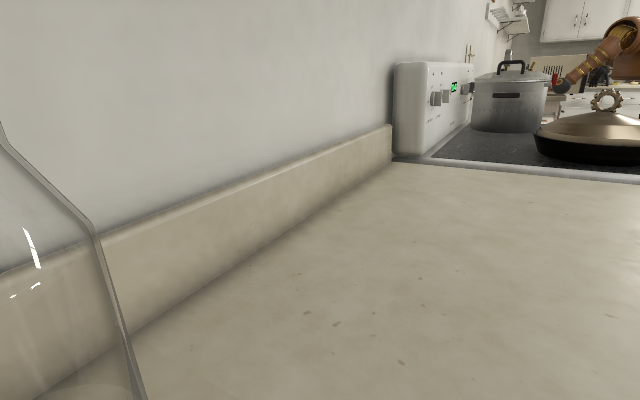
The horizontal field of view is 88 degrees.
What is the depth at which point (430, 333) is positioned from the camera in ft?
0.998

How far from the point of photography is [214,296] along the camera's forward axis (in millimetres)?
368

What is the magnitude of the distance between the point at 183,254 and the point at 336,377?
201mm

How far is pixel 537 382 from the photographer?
0.253 metres

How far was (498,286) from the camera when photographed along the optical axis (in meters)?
0.365

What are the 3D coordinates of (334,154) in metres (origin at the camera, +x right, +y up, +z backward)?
(0.027, 0.084, -0.613)

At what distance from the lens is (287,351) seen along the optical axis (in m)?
0.291

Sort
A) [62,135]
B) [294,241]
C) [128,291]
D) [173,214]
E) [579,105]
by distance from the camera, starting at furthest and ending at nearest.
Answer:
[579,105] → [294,241] → [173,214] → [128,291] → [62,135]

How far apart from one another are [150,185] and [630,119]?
0.970m

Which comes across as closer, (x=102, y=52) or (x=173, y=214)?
(x=102, y=52)

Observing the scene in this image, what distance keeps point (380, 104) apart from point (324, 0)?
321 mm

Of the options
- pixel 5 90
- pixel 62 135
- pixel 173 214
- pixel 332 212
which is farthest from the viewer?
pixel 332 212

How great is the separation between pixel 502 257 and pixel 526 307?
3.88 inches

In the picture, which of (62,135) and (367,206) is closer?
(62,135)

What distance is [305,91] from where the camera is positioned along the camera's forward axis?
53.9 cm

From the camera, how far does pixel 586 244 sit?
1.453ft

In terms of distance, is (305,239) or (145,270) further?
(305,239)

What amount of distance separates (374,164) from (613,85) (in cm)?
426.8

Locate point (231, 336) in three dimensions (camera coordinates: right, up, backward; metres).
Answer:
(-0.082, -0.127, -0.310)

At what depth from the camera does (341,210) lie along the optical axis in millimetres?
586

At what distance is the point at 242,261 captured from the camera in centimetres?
43.6

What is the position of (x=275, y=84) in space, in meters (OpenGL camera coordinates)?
(-0.063, 0.164, -0.474)

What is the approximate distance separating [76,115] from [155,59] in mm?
91
